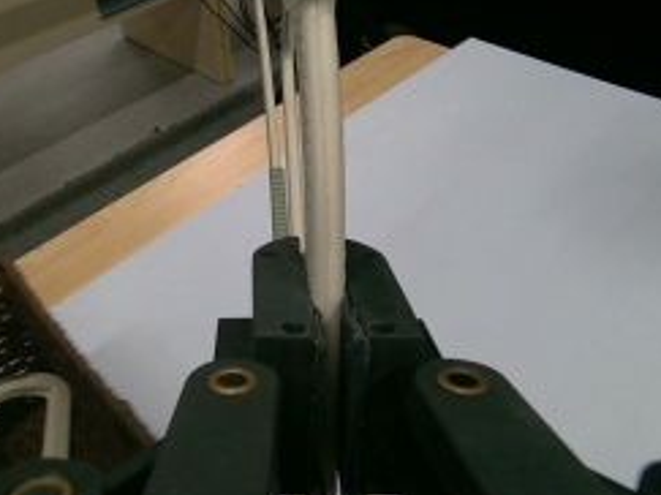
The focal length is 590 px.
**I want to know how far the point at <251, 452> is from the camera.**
Estimated at 60 millimetres.

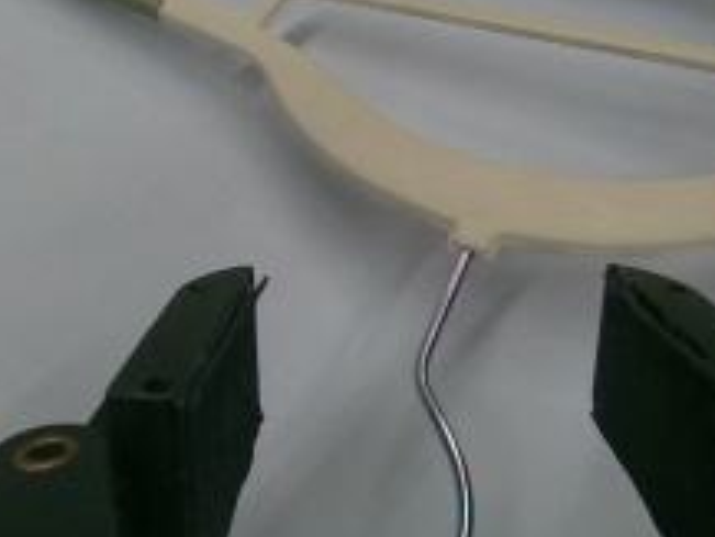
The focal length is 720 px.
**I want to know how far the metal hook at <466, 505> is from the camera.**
Estimated at 135 millimetres.

